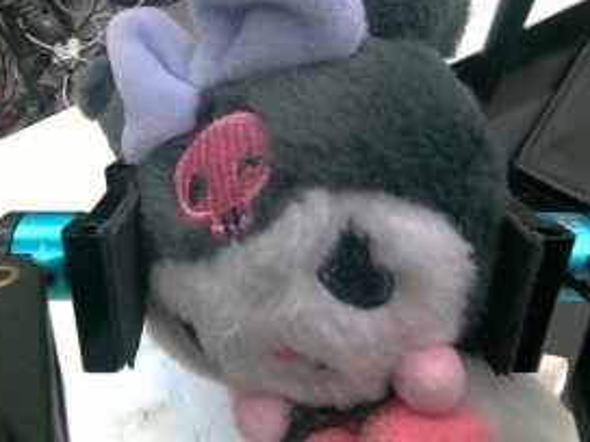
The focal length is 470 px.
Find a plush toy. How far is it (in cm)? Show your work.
Position in the image: (289, 118)
Edge pixels: (143, 239), (500, 155)
Apparent span = sqrt((500 - 143)**2 + (239 - 155)**2) = 367 px
Actual span ~ 6.6 cm
Depth = focal length * actual span / apparent span = 470 * 6.6 / 367 = 8.5 cm
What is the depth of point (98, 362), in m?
0.08
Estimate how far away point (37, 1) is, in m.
1.20
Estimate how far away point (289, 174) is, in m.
0.08
